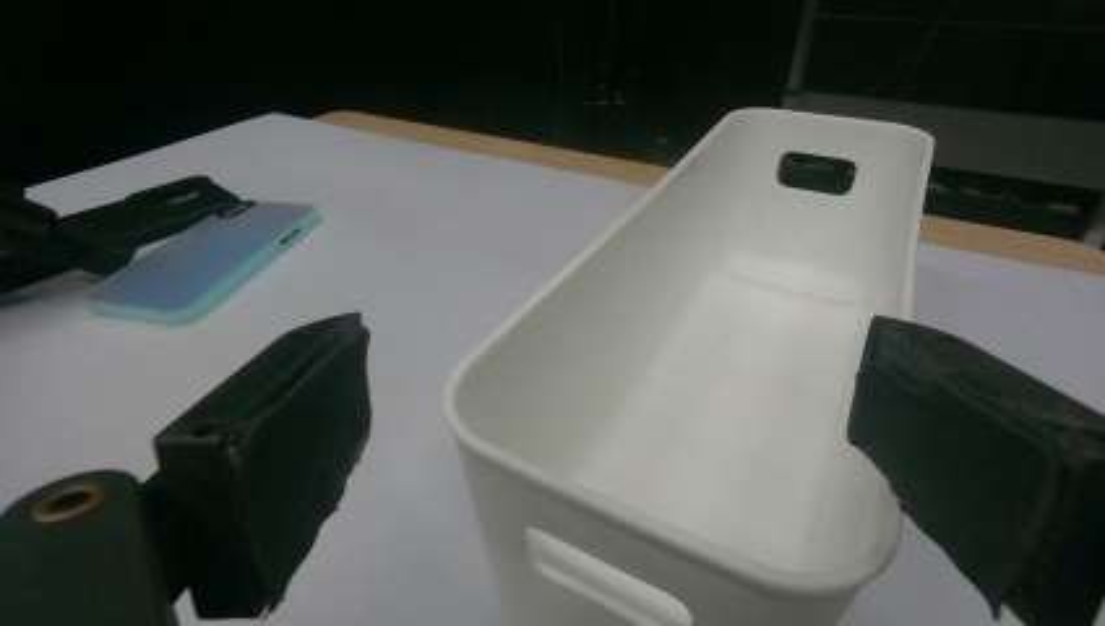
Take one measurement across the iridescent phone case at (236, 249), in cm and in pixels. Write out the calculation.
Physical span ~ 14.6 cm
Endpoints: (114, 318), (314, 206)
Span in the image = sqrt((314 - 114)**2 + (318 - 206)**2) = 229 px
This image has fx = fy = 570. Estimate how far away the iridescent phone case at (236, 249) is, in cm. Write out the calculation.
Distance = focal length * physical span / span in the image = 570 * 14.6 / 229 = 36.3 cm
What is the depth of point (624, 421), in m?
0.249
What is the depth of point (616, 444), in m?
0.240
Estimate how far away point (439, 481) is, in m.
0.231
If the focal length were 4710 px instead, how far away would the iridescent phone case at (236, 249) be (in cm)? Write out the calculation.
Distance = focal length * physical span / span in the image = 4710 * 14.6 / 229 = 300.3 cm
